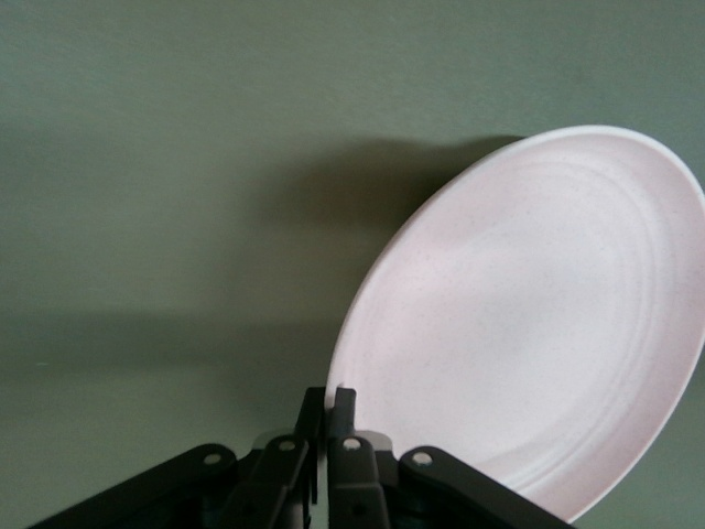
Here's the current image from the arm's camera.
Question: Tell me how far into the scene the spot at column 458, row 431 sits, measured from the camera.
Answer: 21.3 cm

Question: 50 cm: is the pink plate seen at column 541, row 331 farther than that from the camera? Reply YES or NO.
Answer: NO

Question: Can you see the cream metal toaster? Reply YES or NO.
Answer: NO

